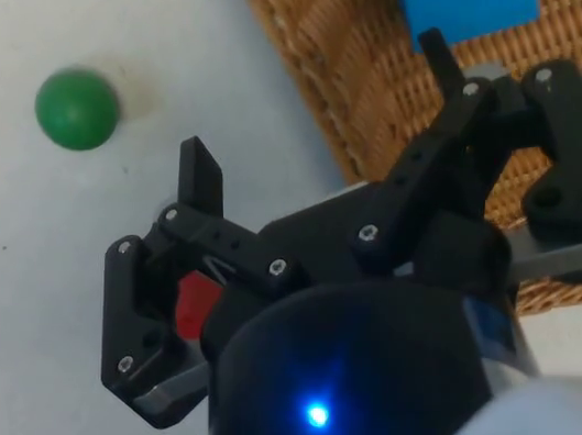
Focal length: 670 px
> If the green ball were shoved to the left across the picture, would it head toward the middle or the edge?
the edge
> If the green ball is the target, which direction of camera turn would correct the aim, left or right?
left
